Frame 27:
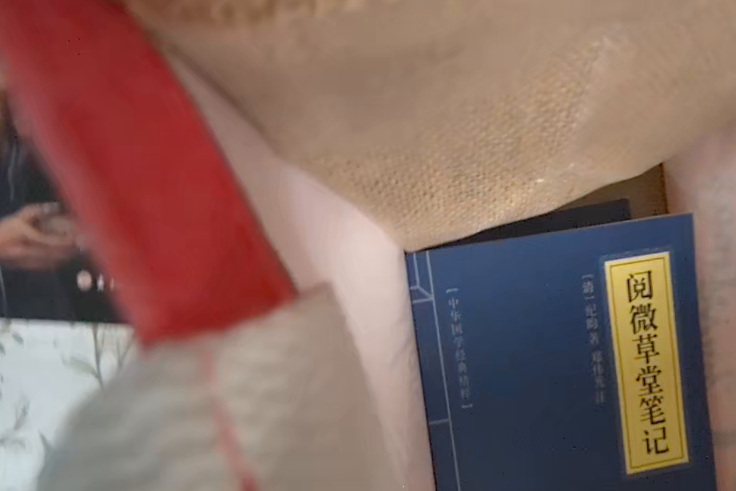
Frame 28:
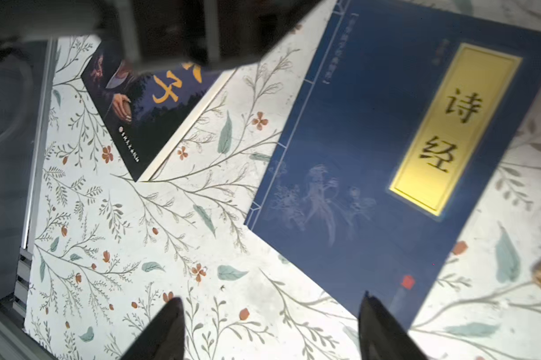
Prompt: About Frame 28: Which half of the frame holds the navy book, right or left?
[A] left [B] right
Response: [B]

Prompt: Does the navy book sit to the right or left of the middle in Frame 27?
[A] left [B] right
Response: [B]

